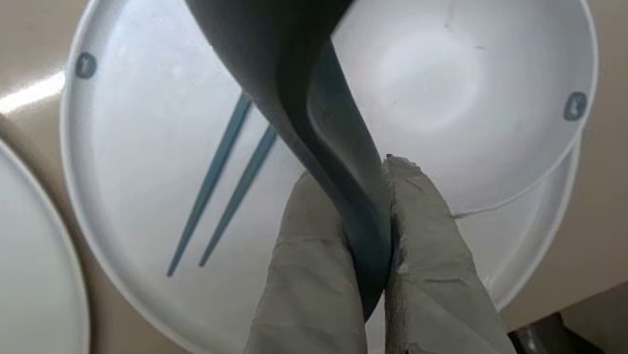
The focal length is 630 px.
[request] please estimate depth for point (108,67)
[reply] about 27.6 cm
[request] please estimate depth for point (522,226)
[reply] about 29.4 cm
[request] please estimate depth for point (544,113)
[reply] about 26.3 cm
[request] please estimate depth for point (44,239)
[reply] about 28.3 cm
